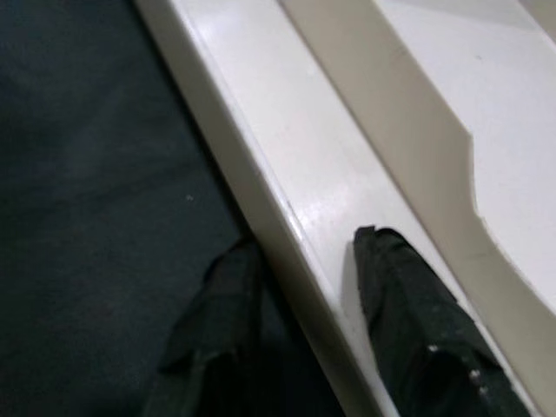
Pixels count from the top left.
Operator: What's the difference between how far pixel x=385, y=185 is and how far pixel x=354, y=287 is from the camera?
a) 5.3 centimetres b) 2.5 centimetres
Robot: b
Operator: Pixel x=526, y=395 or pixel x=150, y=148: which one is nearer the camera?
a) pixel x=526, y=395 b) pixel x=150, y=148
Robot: a
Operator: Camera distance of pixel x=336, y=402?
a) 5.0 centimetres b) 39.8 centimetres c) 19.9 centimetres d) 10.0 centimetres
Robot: d
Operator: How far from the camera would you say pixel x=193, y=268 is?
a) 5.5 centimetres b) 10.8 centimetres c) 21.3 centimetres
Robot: b
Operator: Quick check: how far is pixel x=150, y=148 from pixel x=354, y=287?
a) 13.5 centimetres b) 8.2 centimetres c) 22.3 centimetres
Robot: b
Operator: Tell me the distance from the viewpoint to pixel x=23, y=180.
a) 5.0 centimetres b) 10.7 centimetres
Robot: b
